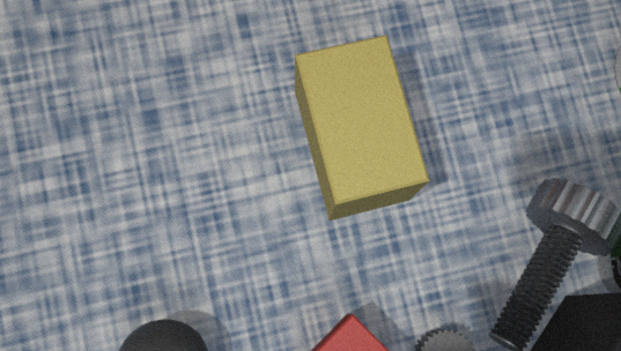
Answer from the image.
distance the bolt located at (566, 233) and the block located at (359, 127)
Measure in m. Best guess: 0.12m.
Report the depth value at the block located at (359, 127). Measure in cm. 30cm, roughly.
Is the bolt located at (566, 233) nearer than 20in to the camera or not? yes
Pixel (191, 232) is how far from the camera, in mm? Looks like 343mm.
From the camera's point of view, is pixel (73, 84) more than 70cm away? no
